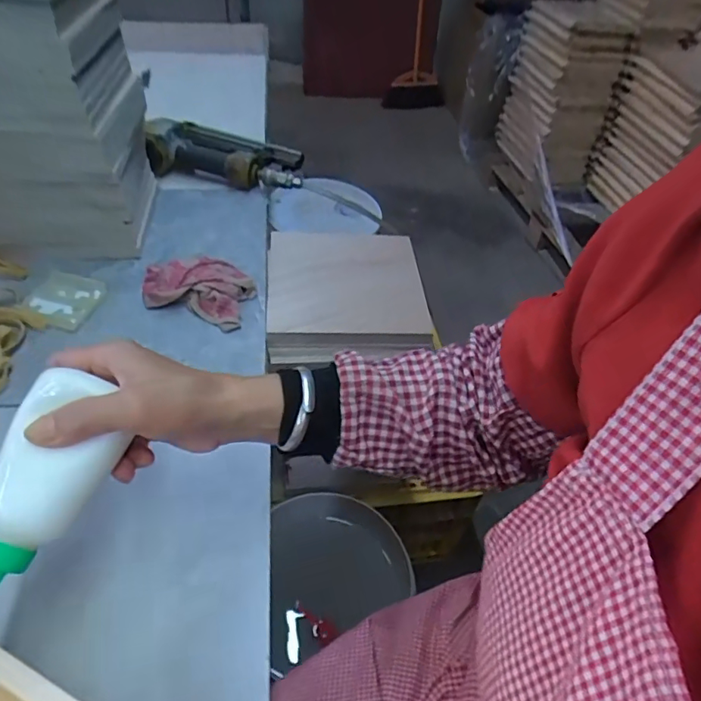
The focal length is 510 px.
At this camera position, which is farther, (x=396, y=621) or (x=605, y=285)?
(x=396, y=621)

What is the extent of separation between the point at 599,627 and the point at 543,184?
2.021 m

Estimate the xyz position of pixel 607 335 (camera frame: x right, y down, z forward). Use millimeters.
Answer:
(120, -7, 236)

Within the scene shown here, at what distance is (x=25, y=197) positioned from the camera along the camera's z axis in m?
0.568

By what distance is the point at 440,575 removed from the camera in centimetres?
104.3

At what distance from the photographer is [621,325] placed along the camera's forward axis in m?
0.231

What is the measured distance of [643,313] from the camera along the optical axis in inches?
8.82

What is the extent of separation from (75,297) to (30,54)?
0.240 meters

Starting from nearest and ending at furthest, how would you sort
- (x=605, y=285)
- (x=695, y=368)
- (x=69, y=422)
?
(x=695, y=368)
(x=605, y=285)
(x=69, y=422)

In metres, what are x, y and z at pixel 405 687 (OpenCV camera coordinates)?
(0.045, 0.277, 0.415)

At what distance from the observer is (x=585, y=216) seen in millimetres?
1893

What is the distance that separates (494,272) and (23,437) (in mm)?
1895

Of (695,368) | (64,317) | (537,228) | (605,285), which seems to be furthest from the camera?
(537,228)

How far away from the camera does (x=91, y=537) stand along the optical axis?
38.3 centimetres

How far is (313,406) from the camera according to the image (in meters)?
0.351

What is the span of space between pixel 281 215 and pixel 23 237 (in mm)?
743

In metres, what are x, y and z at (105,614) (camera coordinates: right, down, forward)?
(-0.173, 0.186, 0.357)

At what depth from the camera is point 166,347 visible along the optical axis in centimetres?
53.6

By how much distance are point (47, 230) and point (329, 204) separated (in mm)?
798

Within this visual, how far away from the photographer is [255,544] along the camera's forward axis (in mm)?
414

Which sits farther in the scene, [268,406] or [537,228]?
[537,228]

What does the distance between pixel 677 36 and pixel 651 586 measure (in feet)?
6.909

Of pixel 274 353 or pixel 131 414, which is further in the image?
pixel 274 353
